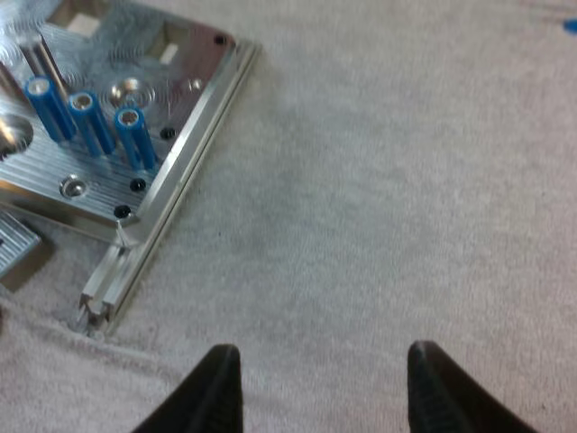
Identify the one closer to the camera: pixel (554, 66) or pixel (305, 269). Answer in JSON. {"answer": "pixel (305, 269)"}
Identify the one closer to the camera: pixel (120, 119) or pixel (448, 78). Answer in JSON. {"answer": "pixel (120, 119)"}
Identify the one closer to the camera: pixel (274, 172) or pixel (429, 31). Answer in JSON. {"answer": "pixel (274, 172)"}
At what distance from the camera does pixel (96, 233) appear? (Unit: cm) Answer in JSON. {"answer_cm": 38.3}
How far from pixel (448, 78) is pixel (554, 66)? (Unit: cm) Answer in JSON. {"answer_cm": 10.7}
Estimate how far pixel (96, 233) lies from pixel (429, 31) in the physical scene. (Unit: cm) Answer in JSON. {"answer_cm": 36.3}
